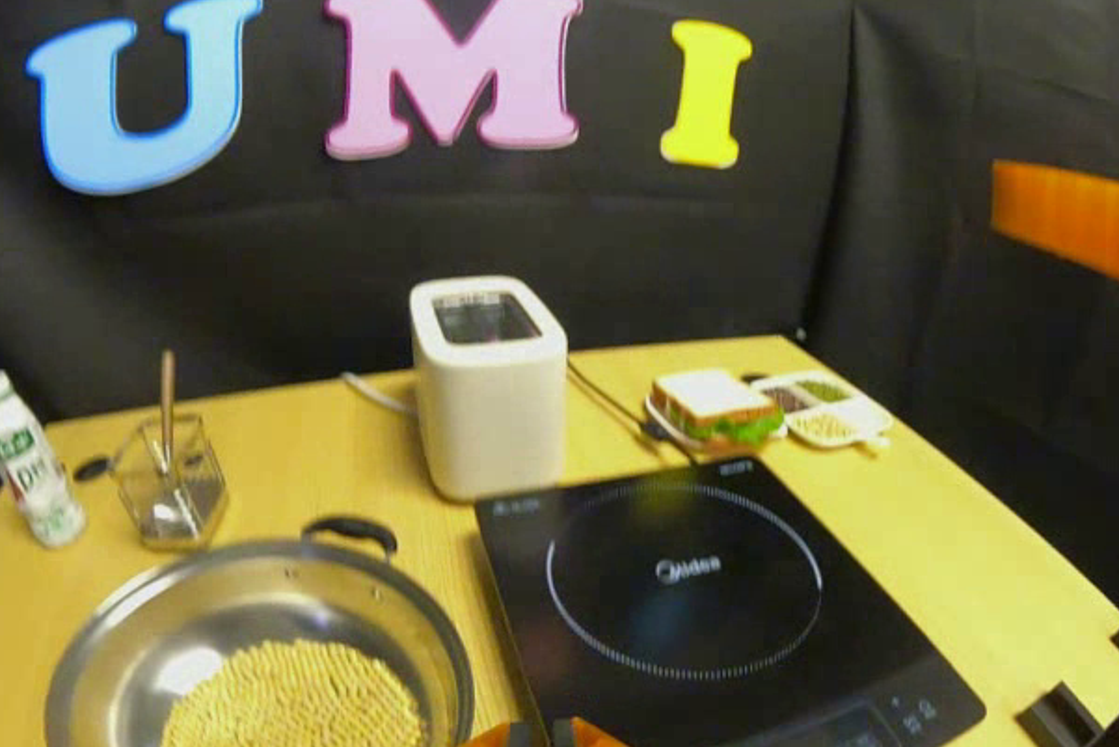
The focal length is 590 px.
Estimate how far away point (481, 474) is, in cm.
53.4
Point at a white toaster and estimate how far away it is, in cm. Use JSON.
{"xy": [490, 388], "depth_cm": 48.4}
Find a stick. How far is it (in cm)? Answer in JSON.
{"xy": [168, 403], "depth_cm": 50.5}
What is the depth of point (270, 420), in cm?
69.1
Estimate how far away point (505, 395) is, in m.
0.49
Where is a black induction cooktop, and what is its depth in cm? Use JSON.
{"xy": [719, 611], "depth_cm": 36.3}
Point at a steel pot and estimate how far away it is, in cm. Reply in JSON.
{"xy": [259, 701], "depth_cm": 33.6}
